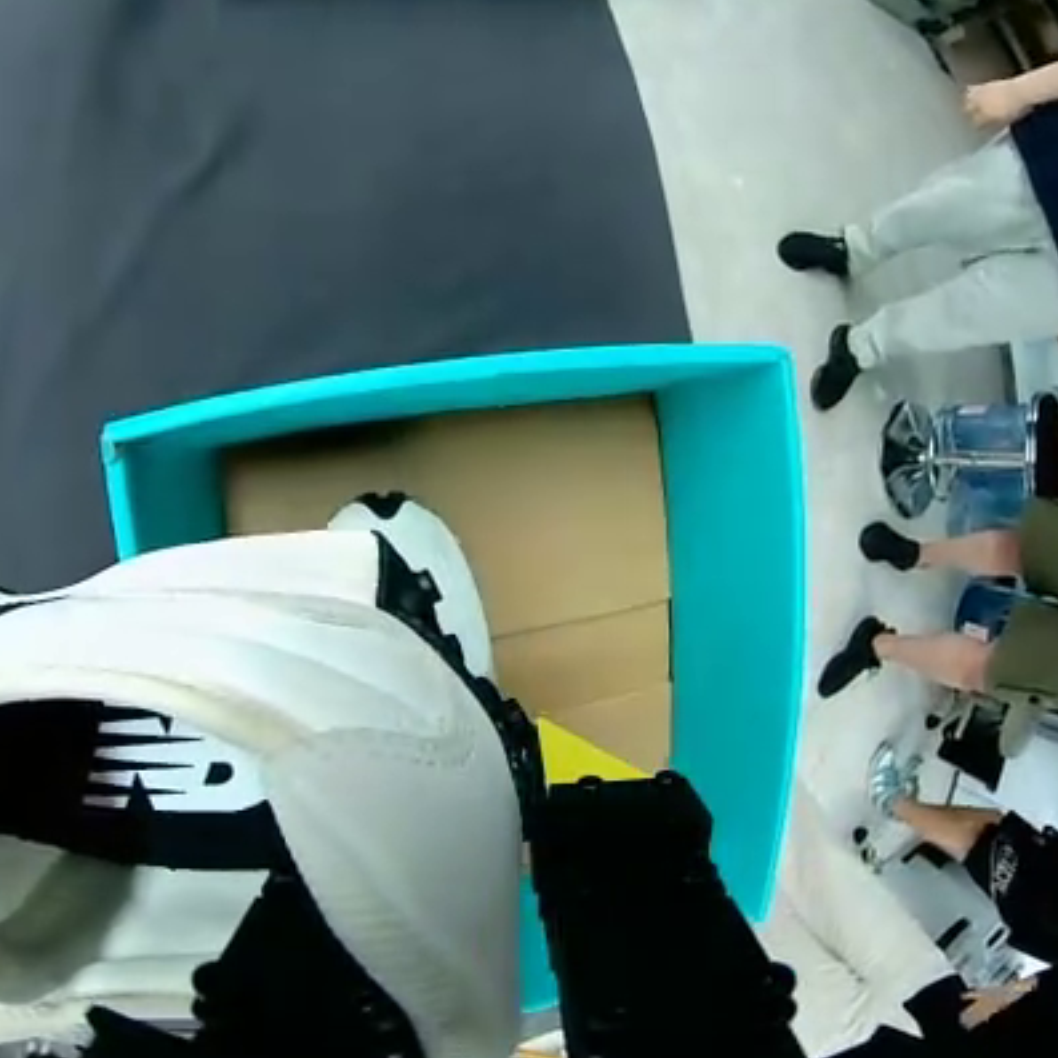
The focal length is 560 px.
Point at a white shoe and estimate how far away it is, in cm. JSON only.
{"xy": [417, 534], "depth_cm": 28.2}
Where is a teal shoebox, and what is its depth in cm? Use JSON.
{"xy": [726, 395], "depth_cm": 28.1}
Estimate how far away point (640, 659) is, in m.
0.380
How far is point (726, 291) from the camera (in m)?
1.237
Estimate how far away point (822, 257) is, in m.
1.224
